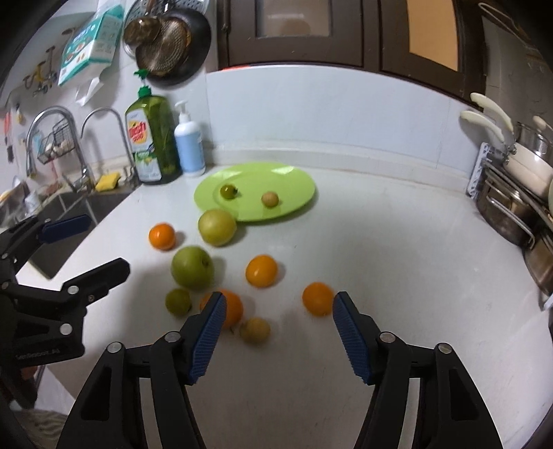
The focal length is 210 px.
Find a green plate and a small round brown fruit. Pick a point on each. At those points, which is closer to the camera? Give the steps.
Green plate: at (292, 184), depth ≈ 40.0 cm
Small round brown fruit: at (269, 198), depth ≈ 33.3 cm
Compare the depths: 33.3 < 40.0
Answer: small round brown fruit
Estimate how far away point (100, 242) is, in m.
0.295
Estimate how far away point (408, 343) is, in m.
0.169
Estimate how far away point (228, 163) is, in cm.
51.6
